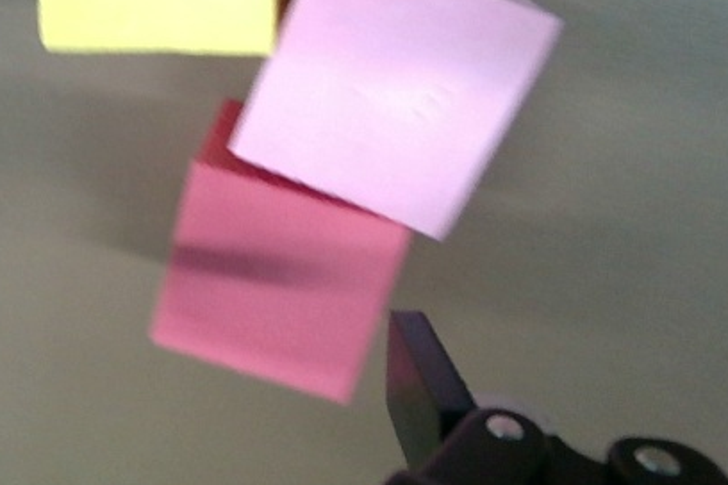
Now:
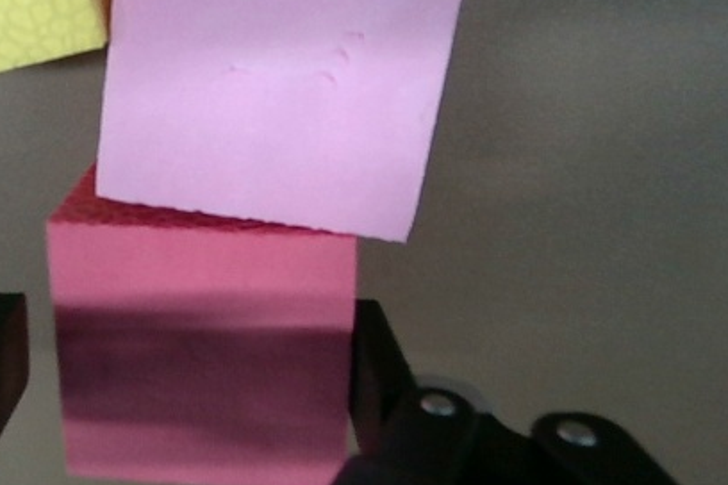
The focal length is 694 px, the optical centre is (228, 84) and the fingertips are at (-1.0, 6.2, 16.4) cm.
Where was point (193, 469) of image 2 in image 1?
[243, 357]
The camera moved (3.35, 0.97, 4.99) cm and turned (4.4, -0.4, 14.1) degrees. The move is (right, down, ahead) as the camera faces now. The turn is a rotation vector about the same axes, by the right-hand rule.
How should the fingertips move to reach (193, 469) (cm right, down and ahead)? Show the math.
Match in image 1: (243, 357)
Lens distortion: small
Without the rotation = (243, 357) rotated by (-4.4, 0.4, -14.1) degrees = (323, 407)
Parallax in x = 323 - 193 = 130 px
Pixels from centre = 323 - 228 = 95 px
Depth = (focal length × move right - pixels from centre × move ahead) / parallax = (694 × 3.35 - 95 × 4.99) / 130 = (2324.9 - 474.05) / 130 = 1850.85 / 130 = 14.2 cm
Right of the camera = (x - centre x) × depth / focal length = (193 - 228) × 14.2 / 694 = -0.7 cm
Down from the camera = (y - centre y) × depth / focal length = (469 - 84) × 14.2 / 694 = 7.9 cm
Offset = (right, down, depth) - fingertips = (-0.7, 7.9, 14.2) - (-1.0, 6.2, 16.4) = (0.3, 1.7, -2.2) cm
Would closing now pinch that exact spot? maybe
